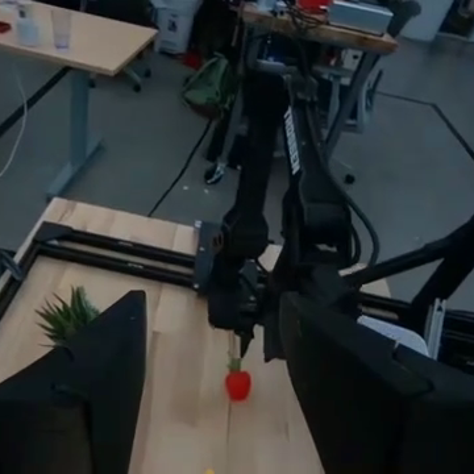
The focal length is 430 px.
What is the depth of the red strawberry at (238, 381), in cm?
64.5
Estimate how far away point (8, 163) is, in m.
2.594
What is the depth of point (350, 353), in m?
0.072
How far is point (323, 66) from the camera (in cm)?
245.4
